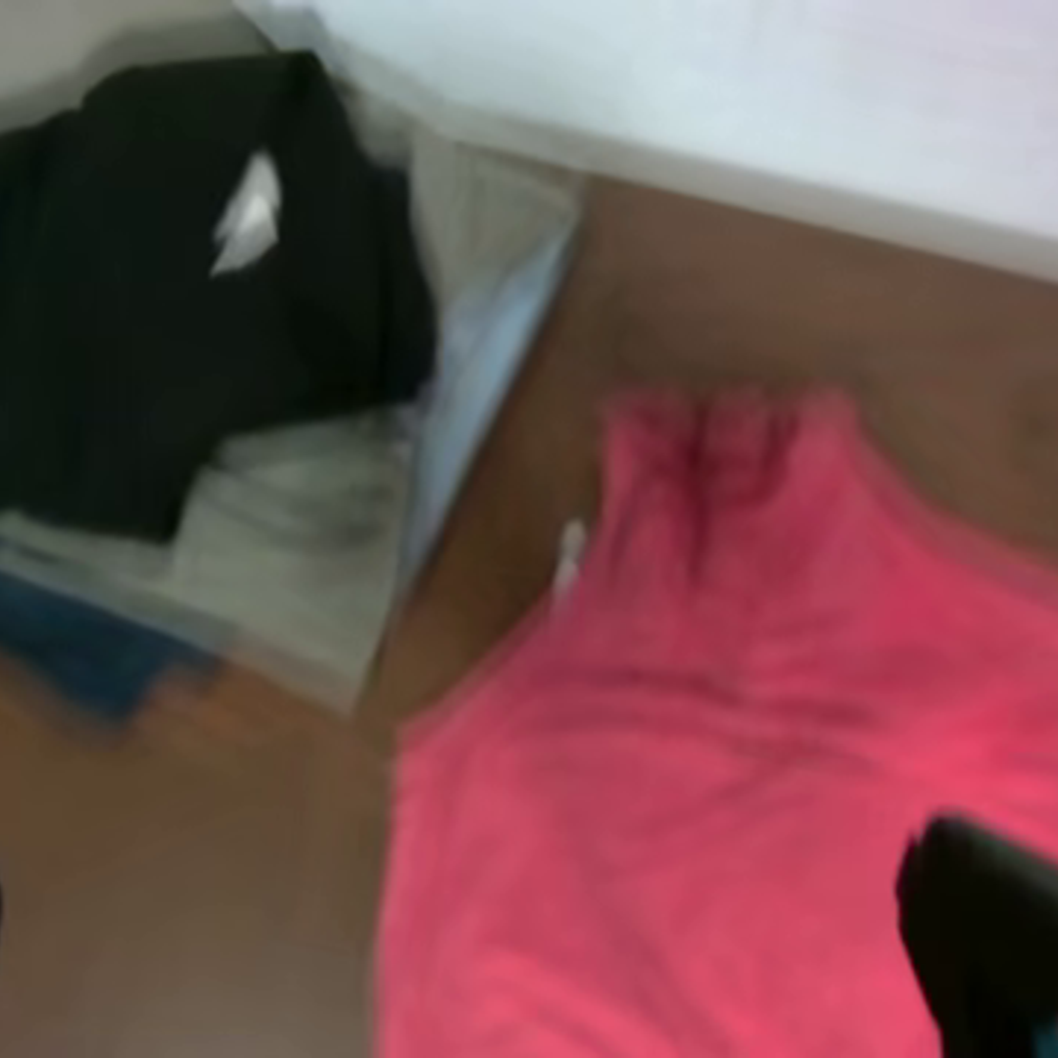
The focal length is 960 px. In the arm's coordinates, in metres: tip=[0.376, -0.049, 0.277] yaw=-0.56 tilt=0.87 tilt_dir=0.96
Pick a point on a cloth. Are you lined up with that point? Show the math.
Cloth: pixel (69, 348)
Going straight down, the gripper lands at: (403, 929)
Error right in the picture: about -0.125 m
Error up in the picture: about 0.186 m
Picture right, in the arm's axes = (cos(yaw), sin(yaw)) = (cos(-0.56), sin(-0.56)) = (0.847, -0.531)
Picture up, in the arm's axes = (-sin(yaw), cos(yaw)) = (0.531, 0.847)
Move = error right * picture right + error up * picture up = -0.125 * (0.847, -0.531) + 0.186 * (0.531, 0.847) = (-0.007, 0.224) m
Target = tip + move = (0.376, -0.049) + (-0.007, 0.224) = (0.369, 0.175) m
Distance to move = sqrt((-0.007)^2 + 0.224^2) = 0.224 m
Lined up (within 0.02 m)? 0.224 >= 0.02, so no
